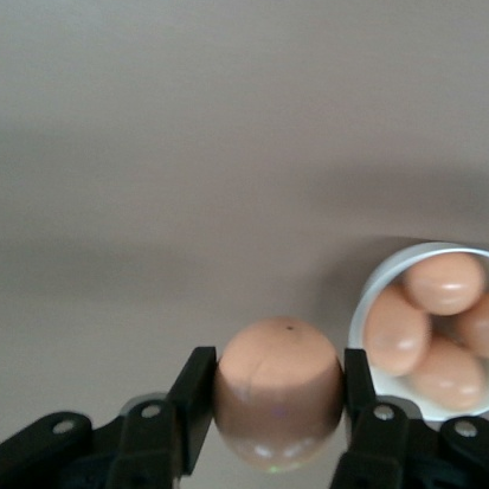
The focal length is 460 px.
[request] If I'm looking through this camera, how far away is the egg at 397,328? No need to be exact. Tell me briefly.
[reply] 0.28 m, roughly.
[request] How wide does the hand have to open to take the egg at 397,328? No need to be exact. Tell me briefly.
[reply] Best guess: 0.04 m.
